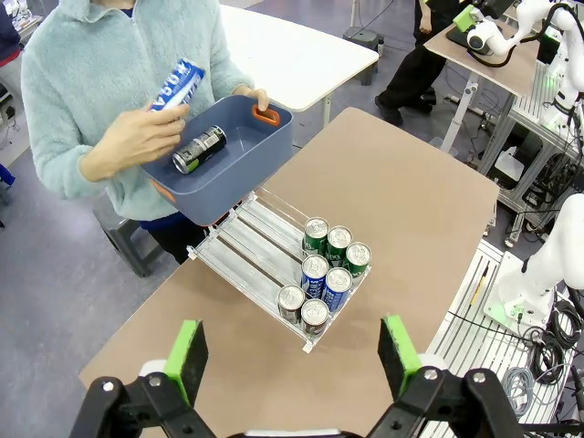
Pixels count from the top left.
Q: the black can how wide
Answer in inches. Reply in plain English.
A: Edge to edge, the black can spans 2.1 in.
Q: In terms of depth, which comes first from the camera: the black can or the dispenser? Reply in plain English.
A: Of the black can and the dispenser, the one in front from the camera's view is the black can.
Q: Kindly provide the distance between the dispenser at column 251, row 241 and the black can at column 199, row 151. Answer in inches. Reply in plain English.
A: The black can lies at a distance from the dispenser of about 10.9 in.
